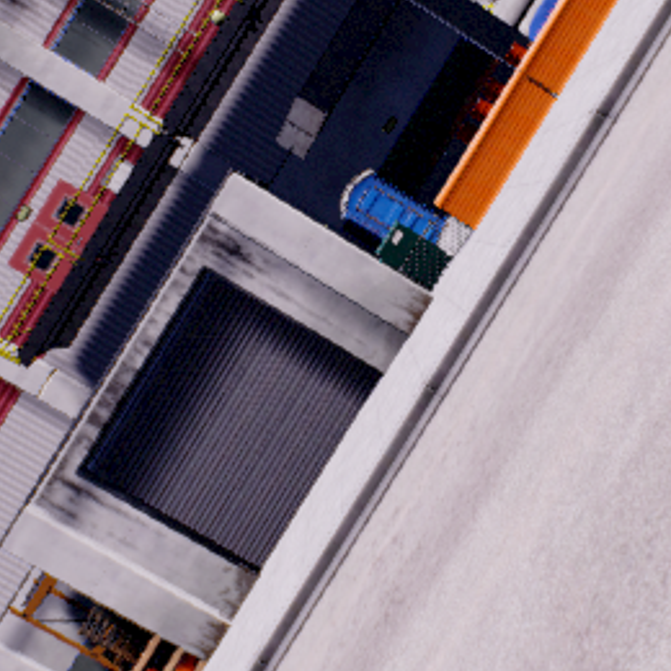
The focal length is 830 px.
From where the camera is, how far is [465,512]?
347 inches

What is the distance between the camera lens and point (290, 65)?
24352 millimetres

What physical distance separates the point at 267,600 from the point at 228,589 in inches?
109

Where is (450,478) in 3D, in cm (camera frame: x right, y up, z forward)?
(140, -167, 999)

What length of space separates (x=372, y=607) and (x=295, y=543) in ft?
20.6

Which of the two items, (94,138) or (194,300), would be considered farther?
(94,138)

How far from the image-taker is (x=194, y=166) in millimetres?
24620

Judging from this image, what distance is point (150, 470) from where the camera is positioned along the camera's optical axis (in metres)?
18.2

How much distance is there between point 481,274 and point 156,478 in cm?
867

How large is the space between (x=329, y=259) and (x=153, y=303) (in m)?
3.72

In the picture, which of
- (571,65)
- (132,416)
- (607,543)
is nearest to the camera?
(607,543)

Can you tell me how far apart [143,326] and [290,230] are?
11.9 ft

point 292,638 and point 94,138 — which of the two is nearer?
point 292,638

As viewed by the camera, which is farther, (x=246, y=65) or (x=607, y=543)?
(x=246, y=65)

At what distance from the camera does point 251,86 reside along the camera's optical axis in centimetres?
2445

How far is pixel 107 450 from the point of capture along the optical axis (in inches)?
715

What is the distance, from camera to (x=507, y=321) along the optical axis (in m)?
11.5

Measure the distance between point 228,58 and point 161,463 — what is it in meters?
12.1

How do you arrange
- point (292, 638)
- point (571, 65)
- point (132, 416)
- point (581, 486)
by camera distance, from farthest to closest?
point (132, 416) → point (571, 65) → point (292, 638) → point (581, 486)

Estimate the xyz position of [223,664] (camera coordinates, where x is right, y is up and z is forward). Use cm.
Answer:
(-202, -603, 1631)

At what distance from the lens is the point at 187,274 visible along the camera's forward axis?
56.7 feet

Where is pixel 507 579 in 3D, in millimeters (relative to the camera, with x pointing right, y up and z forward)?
(1432, -1976, 6936)

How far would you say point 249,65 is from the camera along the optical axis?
24.4m
